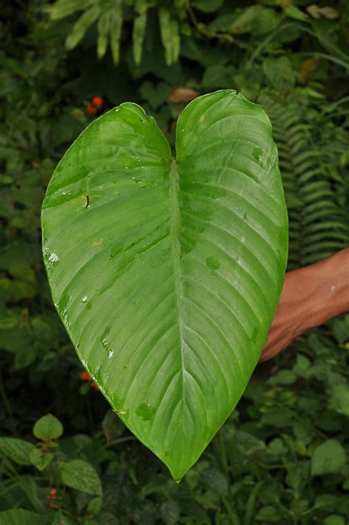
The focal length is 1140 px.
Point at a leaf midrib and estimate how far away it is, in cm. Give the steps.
Pixel: (176, 257)
Endpoints: (174, 160), (182, 407)
Apparent size = √((182 - 174)² + (407 - 160)²) = 247 px
Actual size ≈ 26.0 cm
Depth = focal length × actual size / apparent size = 1140 × 26.0 / 247 = 120.0 cm
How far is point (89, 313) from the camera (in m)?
1.149
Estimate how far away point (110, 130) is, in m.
1.254
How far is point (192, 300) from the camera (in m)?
1.151
